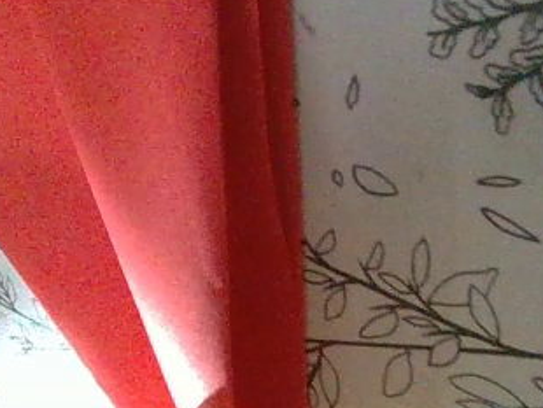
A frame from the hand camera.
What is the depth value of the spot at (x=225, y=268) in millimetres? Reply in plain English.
Approximately 83 millimetres.
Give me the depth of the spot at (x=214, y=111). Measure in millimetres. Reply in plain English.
It's 76 millimetres away.
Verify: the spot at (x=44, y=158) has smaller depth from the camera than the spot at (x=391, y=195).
No.
